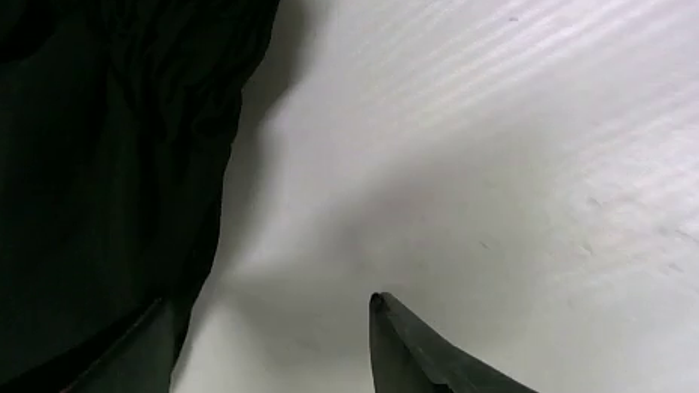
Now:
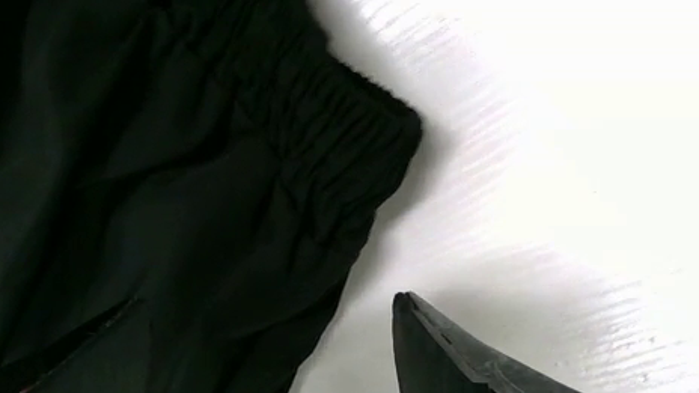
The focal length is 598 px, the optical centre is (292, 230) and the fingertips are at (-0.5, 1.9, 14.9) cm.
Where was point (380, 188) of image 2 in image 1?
[236, 57]
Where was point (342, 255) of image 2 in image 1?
[207, 156]
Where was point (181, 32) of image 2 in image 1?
out of view
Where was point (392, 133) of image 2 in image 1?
out of view
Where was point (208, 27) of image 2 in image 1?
out of view
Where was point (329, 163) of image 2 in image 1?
[160, 35]
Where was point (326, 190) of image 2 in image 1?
[164, 72]
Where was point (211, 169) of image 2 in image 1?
[37, 58]
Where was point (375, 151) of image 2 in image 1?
[216, 9]
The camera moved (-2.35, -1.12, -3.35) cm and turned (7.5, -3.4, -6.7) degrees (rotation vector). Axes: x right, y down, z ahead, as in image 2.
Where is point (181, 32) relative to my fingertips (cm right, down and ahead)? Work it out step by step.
Match in image 1: out of view, so can't triangulate
Depth by eye ≈ 18.4 cm
Right of the camera = (x - centre x) × depth / focal length = (181 - 292) × 18.4 / 598 = -3.4 cm
Down from the camera = (y - centre y) × depth / focal length = (32 - 230) × 18.4 / 598 = -6.1 cm
Offset = (right, down, depth) - fingertips = (-3.4, -6.1, 18.4) - (-0.5, 1.9, 14.9) = (-2.9, -8.0, 3.5) cm
Between the fingers? no
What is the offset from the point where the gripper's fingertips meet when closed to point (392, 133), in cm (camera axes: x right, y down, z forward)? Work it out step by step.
Match in image 1: out of view, so can't triangulate
Depth by eye ≈ 17.0 cm
Right of the camera = (x - centre x) × depth / focal length = (392 - 292) × 17.0 / 598 = 2.8 cm
Down from the camera = (y - centre y) × depth / focal length = (133 - 230) × 17.0 / 598 = -2.8 cm
Offset = (right, down, depth) - fingertips = (2.8, -2.8, 17.0) - (-0.5, 1.9, 14.9) = (3.3, -4.7, 2.1) cm
Between the fingers? no
